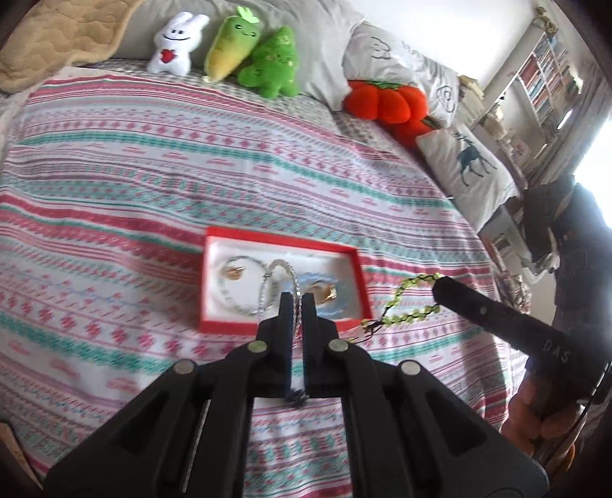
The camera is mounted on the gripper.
Of the pair point <157, 353> and point <198, 252>, the one farther out is point <198, 252>.
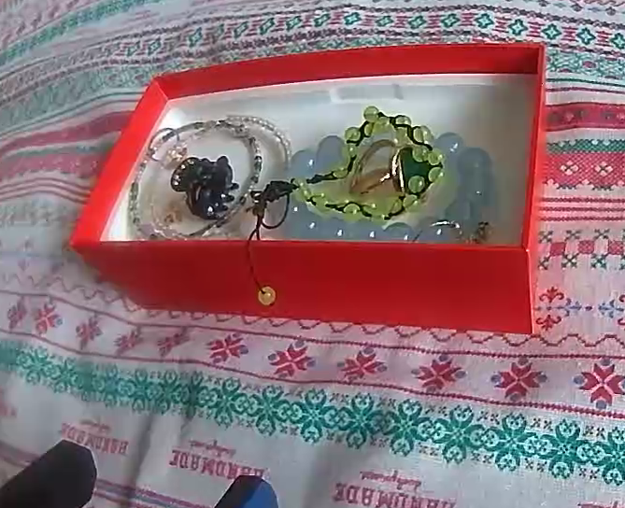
Of the pair point <32, 258> and point <56, 467>, the one farther out is point <32, 258>.
